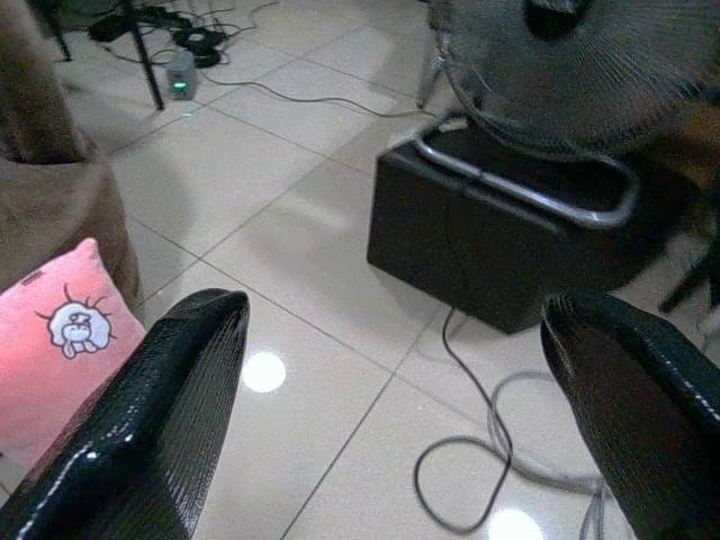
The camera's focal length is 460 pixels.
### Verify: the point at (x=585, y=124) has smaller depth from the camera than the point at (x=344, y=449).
Yep

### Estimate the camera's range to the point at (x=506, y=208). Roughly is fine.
78 cm or so.

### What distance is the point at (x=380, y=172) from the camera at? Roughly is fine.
Roughly 90 cm from the viewpoint.

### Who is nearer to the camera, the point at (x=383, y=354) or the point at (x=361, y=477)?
The point at (x=361, y=477), it seems.

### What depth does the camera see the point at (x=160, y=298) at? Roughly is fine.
Approximately 100 cm.

